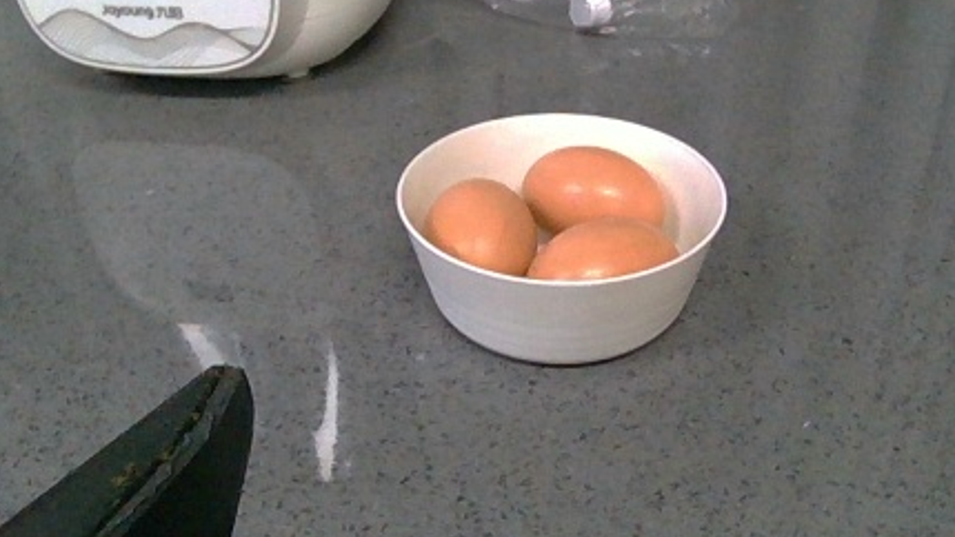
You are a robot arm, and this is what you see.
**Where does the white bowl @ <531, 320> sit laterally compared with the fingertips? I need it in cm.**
For the white bowl @ <531, 320>: 0.5 centimeters left.

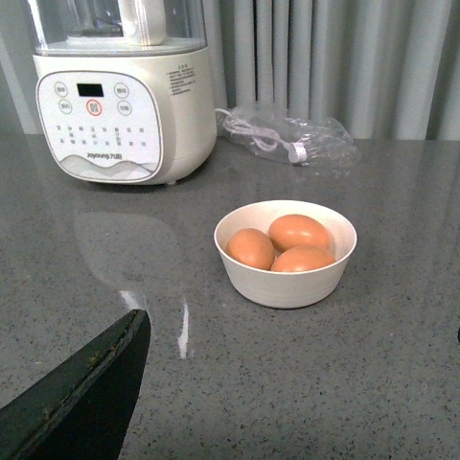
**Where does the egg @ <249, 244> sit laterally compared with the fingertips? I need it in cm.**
For the egg @ <249, 244>: 2.2 centimeters left.

